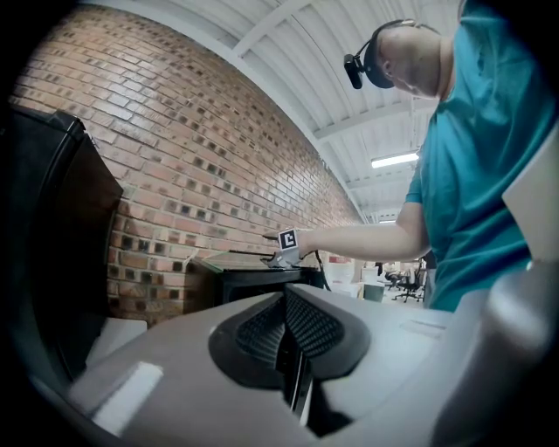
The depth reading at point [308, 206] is 130.9cm.
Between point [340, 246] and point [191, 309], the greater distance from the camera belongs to point [191, 309].
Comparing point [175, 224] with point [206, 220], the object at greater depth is point [206, 220].
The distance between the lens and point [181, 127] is 45.8cm.
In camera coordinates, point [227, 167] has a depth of 65.6cm.
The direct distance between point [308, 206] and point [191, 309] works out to 121.7cm.
